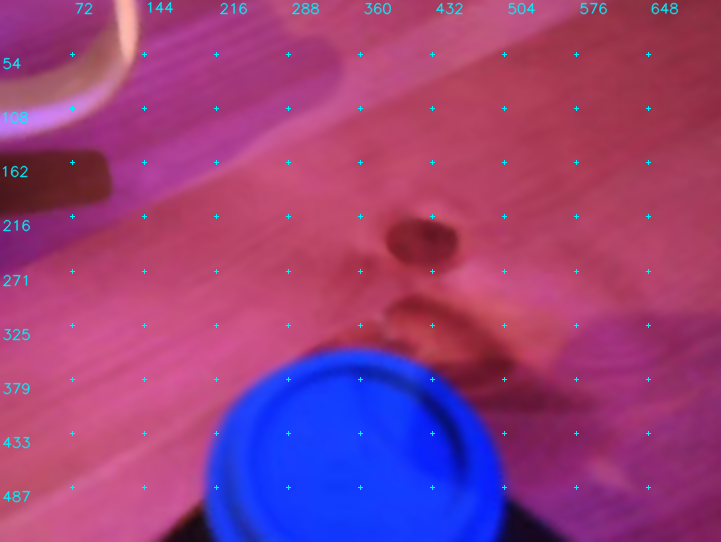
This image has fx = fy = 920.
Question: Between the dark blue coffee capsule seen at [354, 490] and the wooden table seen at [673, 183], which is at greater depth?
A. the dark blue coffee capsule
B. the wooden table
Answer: B.

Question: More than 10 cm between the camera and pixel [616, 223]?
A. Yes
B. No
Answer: A.

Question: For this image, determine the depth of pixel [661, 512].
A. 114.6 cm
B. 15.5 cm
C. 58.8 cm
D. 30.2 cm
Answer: B.

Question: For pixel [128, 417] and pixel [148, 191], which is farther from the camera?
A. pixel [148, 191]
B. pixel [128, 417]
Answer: A.

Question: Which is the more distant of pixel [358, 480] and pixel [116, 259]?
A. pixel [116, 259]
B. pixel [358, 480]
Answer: A.

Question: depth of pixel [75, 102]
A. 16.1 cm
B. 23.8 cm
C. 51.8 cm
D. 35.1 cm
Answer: A.

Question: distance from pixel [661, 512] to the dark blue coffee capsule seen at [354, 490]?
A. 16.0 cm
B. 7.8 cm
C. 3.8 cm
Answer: B.

